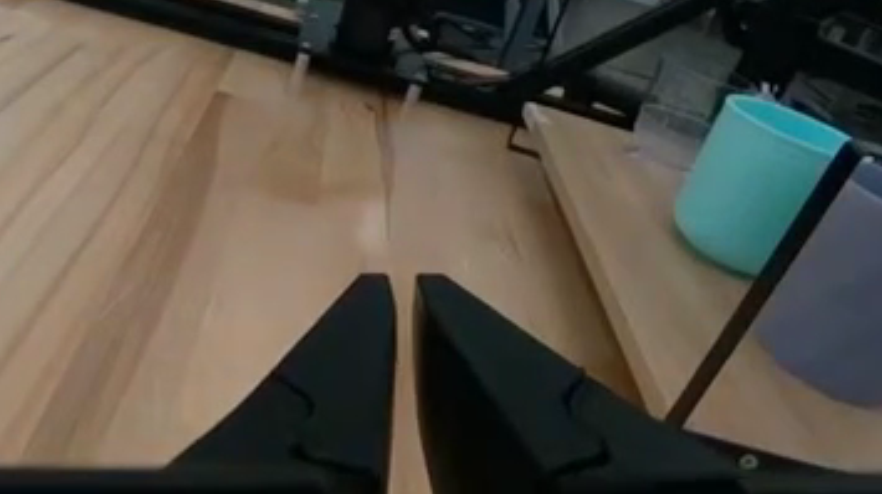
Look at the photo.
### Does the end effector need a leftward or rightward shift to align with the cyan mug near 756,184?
Right.

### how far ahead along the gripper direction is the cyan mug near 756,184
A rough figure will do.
35 centimeters.

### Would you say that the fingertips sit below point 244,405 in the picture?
No.

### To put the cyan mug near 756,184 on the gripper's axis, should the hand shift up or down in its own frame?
Down.

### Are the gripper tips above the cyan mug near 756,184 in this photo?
No.

